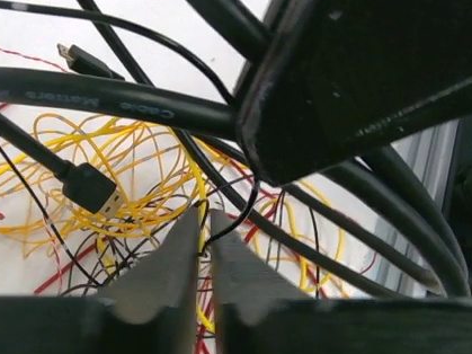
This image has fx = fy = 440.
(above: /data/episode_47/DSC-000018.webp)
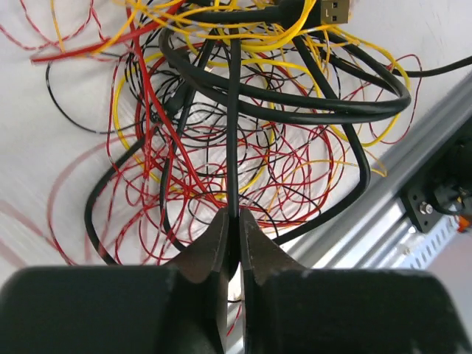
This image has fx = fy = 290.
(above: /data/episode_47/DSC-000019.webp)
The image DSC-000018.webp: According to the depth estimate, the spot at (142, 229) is 11.9 inches from the camera.
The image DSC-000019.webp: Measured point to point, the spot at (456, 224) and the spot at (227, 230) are 16.0 inches apart.
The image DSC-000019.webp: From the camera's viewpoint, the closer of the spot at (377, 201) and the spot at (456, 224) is the spot at (377, 201).
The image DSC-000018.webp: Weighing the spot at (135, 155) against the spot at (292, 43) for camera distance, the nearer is the spot at (292, 43).
